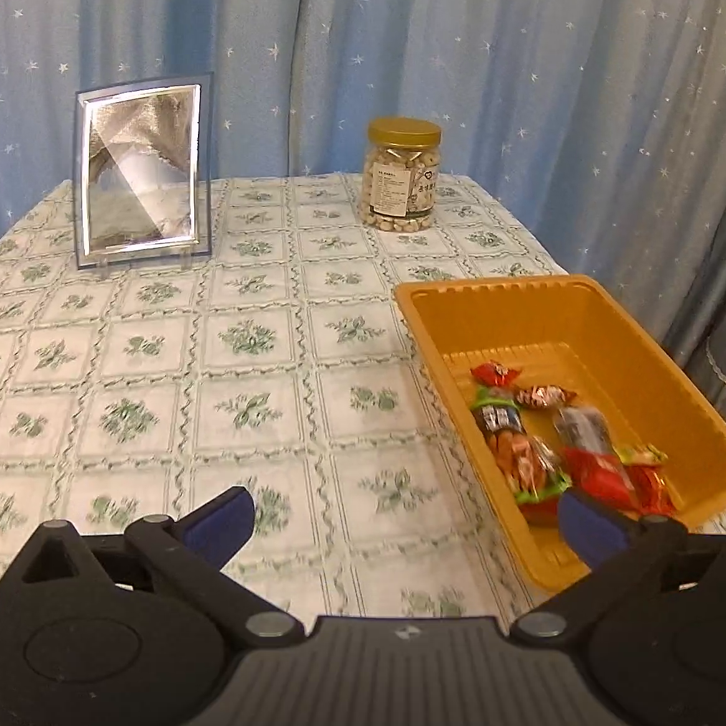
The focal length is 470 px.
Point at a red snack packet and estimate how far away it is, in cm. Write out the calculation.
Pixel: (489, 373)
Edge pixels: (472, 367), (512, 381)
Size in pixels = sqrt((512 - 472)^2 + (381 - 367)^2) = 42 px
Physical size ≈ 3.6 cm
Distance = focal length * physical size / size in pixels = 470 * 3.6 / 42 = 40.3 cm
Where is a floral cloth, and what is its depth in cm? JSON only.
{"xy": [268, 368], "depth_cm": 38.0}
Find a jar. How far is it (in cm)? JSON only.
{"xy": [403, 151], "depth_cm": 52.4}
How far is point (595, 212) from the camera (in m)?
0.903
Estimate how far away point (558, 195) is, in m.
0.943
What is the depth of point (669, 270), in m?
1.151
